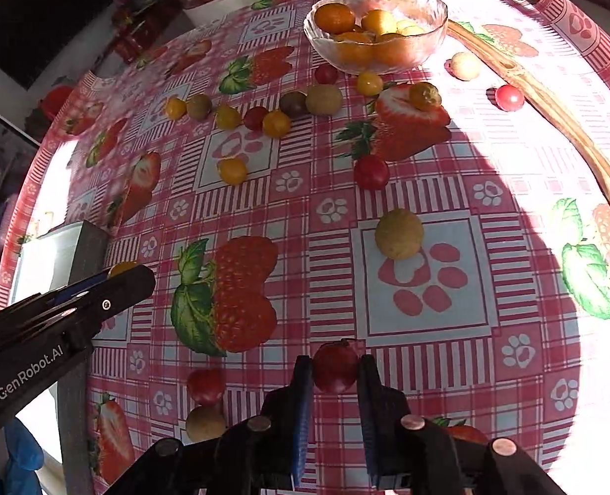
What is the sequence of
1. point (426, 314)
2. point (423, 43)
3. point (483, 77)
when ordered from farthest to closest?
point (483, 77), point (423, 43), point (426, 314)

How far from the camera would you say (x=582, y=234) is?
127 mm

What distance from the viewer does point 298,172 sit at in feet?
0.678

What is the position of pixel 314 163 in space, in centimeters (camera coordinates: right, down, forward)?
(0.6, -5.8, 20.5)

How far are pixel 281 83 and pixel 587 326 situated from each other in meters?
0.301

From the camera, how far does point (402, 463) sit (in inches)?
2.25

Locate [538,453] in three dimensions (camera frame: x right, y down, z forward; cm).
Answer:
(11.9, 10.2, 9.4)

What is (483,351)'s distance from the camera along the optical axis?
0.127m

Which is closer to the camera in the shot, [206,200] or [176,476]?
[176,476]

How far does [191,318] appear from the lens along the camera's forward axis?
19.1 cm

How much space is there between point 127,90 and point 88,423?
19.47 inches

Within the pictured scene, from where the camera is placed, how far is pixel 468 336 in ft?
0.436

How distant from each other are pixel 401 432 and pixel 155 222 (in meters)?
0.243

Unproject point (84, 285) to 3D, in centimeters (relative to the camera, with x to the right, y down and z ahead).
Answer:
(-13.4, 1.7, 14.9)

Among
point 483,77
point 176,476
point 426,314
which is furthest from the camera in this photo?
point 483,77

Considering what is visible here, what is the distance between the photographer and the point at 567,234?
13.1cm

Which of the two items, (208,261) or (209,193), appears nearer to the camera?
(208,261)

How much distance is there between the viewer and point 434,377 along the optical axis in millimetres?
131

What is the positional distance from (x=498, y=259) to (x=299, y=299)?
11.4 cm

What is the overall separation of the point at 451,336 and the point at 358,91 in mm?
188

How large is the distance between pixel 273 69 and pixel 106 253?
24.2 cm

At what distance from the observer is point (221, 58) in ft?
1.074

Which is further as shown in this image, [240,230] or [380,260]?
[240,230]
